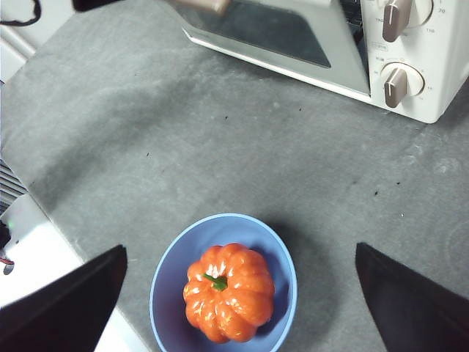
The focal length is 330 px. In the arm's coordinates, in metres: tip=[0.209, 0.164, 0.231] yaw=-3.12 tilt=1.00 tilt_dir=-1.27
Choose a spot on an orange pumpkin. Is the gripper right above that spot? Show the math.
Orange pumpkin: pixel (228, 292)
Where the gripper would land: (335, 331)
Offset right in the picture: about -0.072 m
Offset up in the picture: about 0.025 m
Picture right, in the arm's axes = (cos(yaw), sin(yaw)) = (cos(-3.12), sin(-3.12)) = (-1.000, -0.022)
Picture up, in the arm's axes = (-sin(yaw), cos(yaw)) = (0.022, -1.000)
Move = offset right * picture right + offset up * picture up = -0.072 * (-1.000, -0.022) + 0.025 * (0.022, -1.000) = (0.073, -0.023) m
New position = tip + move = (0.209, 0.164) + (0.073, -0.023) = (0.282, 0.141) m
Distance to move = sqrt(0.073^2 + (-0.023)^2) = 0.077 m
Lined up (within 0.02 m)? 0.077 >= 0.02, so no
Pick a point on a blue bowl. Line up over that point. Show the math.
Blue bowl: pixel (169, 293)
Where the gripper would land: (335, 331)
Offset right in the picture: about -0.140 m
Offset up in the picture: about 0.033 m
Picture right, in the arm's axes = (cos(yaw), sin(yaw)) = (cos(-3.12), sin(-3.12)) = (-1.000, -0.022)
Picture up, in the arm's axes = (-sin(yaw), cos(yaw)) = (0.022, -1.000)
Move = offset right * picture right + offset up * picture up = -0.140 * (-1.000, -0.022) + 0.033 * (0.022, -1.000) = (0.141, -0.030) m
New position = tip + move = (0.209, 0.164) + (0.141, -0.030) = (0.350, 0.134) m
Distance to move = sqrt(0.141^2 + (-0.030)^2) = 0.144 m
Already lined up (within 0.02 m)? 0.144 >= 0.02, so no
